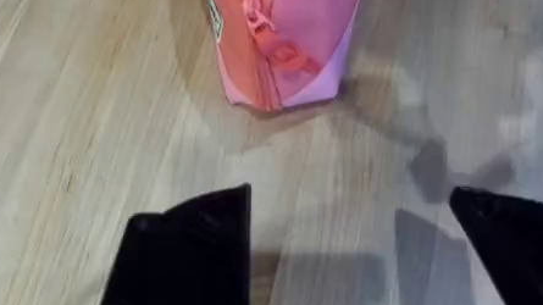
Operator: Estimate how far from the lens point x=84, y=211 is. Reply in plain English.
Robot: Depth: 0.281 m.
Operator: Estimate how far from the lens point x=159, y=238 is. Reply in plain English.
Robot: Depth: 0.134 m.
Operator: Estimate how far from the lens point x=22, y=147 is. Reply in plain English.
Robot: Depth: 0.293 m.
